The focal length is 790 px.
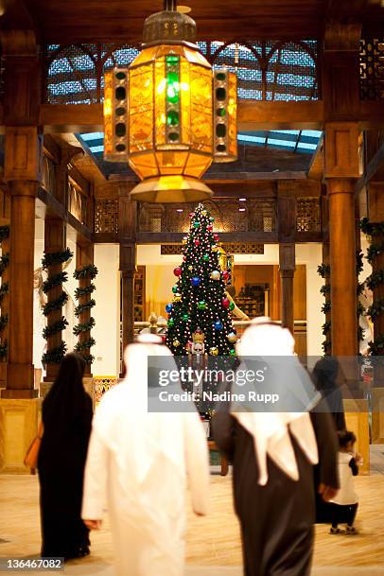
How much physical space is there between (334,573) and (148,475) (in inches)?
83.7

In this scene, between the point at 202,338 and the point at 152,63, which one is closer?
the point at 152,63

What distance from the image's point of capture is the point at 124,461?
135 inches

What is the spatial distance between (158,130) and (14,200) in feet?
16.8

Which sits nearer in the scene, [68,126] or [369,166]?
[68,126]

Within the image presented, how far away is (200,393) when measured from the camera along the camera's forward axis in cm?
1404

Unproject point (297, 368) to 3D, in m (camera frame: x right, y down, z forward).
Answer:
(0.50, 0.38, 3.73)

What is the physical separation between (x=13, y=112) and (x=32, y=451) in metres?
5.03

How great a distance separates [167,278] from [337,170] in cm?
1428

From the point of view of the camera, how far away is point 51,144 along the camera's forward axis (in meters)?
13.8

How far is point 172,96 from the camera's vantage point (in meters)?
4.23

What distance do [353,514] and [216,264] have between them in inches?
349

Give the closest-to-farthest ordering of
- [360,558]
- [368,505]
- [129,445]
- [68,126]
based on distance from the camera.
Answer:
[129,445]
[360,558]
[368,505]
[68,126]

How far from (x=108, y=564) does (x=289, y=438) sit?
7.21 feet

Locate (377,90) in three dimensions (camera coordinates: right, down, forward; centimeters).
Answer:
(214, -228, 909)

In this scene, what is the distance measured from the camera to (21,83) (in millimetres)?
8952

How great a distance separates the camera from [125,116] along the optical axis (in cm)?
445

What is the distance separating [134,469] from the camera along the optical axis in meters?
3.41

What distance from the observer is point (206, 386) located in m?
13.7

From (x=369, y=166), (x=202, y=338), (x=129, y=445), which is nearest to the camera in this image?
(x=129, y=445)

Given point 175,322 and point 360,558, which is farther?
point 175,322

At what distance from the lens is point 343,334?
8.70 m

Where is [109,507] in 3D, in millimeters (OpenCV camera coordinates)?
(-366, 970, 3493)
